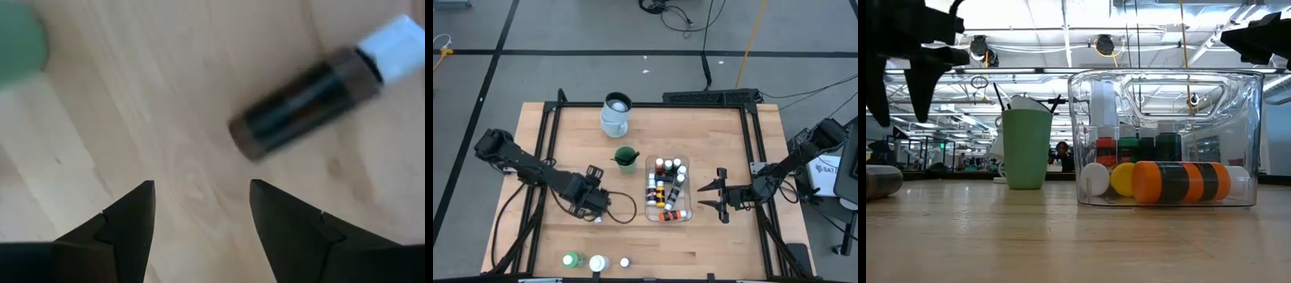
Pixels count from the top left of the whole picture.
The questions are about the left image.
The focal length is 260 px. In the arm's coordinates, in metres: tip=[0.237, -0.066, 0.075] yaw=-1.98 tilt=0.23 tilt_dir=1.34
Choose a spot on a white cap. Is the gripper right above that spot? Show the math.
White cap: pixel (398, 49)
Where the gripper would land: (218, 126)
Offset right in the image ≈ 0.089 m
Offset up in the image ≈ 0.055 m
Image right, in the arm's axes = (cos(yaw), sin(yaw)) = (cos(-1.98), sin(-1.98)) = (-0.398, -0.917)
Image up, in the arm's axes = (-sin(yaw), cos(yaw)) = (0.917, -0.398)
Move = offset right × image right + offset up × image up = 0.089 × (-0.398, -0.917) + 0.055 × (0.917, -0.398) = (0.015, -0.104) m
Target = tip + move = (0.237, -0.066) + (0.015, -0.104) = (0.252, -0.170) m
Length of the move = √(0.015² + (-0.104)²) = 0.105 m
Lined up (within 0.02 m)? 0.105 ≥ 0.02, so no
